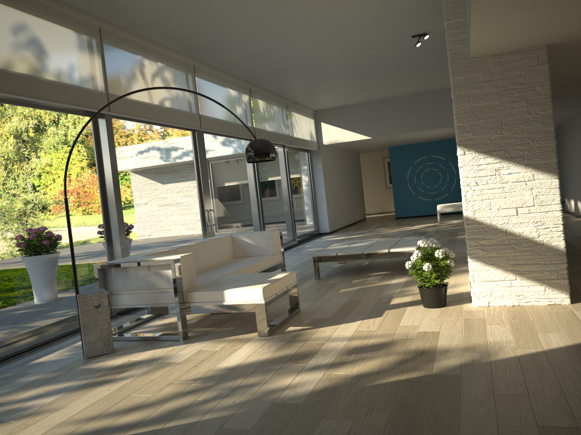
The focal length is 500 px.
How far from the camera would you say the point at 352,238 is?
1068cm

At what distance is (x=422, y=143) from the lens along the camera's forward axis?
14.8m

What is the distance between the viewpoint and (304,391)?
2655 mm

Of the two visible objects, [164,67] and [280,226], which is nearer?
[164,67]

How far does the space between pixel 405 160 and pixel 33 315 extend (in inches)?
488

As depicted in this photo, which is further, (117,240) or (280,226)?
(280,226)

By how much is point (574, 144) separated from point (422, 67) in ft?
12.0

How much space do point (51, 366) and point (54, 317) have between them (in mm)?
910

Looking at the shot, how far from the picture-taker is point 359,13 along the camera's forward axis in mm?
5818

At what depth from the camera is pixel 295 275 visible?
448 centimetres

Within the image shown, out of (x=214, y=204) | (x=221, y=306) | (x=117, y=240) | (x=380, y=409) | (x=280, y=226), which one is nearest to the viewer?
(x=380, y=409)

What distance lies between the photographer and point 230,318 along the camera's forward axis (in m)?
4.52

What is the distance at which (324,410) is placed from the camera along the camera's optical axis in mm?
2396

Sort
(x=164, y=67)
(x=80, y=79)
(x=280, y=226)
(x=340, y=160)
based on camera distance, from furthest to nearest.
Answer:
(x=340, y=160) → (x=280, y=226) → (x=164, y=67) → (x=80, y=79)

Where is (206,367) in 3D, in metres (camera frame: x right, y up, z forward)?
(-0.54, -1.01, 3.23)

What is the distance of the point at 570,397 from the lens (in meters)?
2.26

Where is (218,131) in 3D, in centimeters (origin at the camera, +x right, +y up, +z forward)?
(-106, 118, 740)

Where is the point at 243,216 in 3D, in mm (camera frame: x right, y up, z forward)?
(-755, -82, 8113)

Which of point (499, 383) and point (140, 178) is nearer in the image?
point (499, 383)

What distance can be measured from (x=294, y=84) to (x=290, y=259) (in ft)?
10.5

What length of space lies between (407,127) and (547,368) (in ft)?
31.1

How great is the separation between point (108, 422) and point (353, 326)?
1908mm

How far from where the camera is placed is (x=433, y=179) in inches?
582
